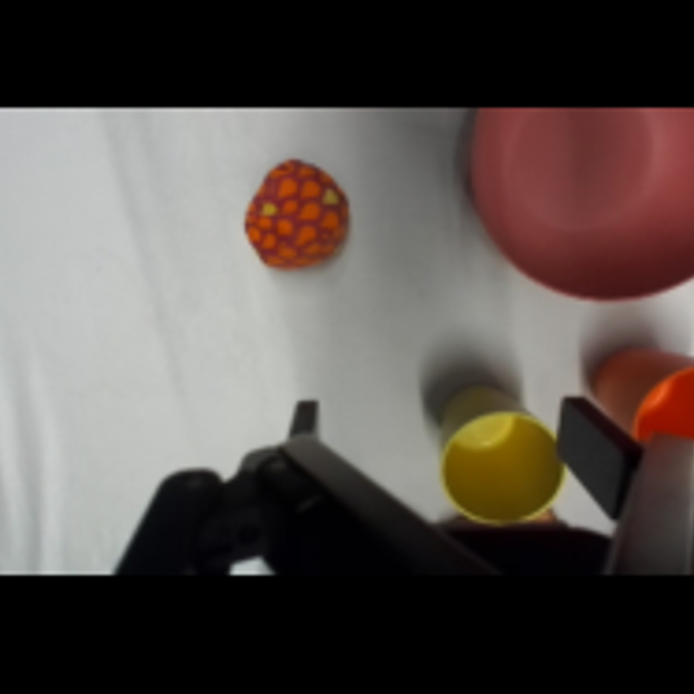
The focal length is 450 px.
How far would I have to move to get from the yellow cup located at (502,458) to the red ball located at (295,213) in a straight line, in metres? Tell me briefly.
Straight line: 0.236 meters.

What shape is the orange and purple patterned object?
It is roughly round, like a bumpy ball.

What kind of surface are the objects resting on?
A white, cloth-like surface

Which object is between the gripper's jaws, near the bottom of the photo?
The yellow cup is between the gripper's jaws.

how far is it the spot at (454,306) to the spot at (243,179)
(in metres) Answer in a sentence.
The distance is about 0.184 meters.

Estimate depth: the red ball located at (295,213). (in metres) Answer in a sentence.
The red ball located at (295,213) sits about 0.286 meters away.

In this image, which is closer: the spot at (677,272) or the yellow cup located at (502,458)? Tell me briefly.
The spot at (677,272), I think.

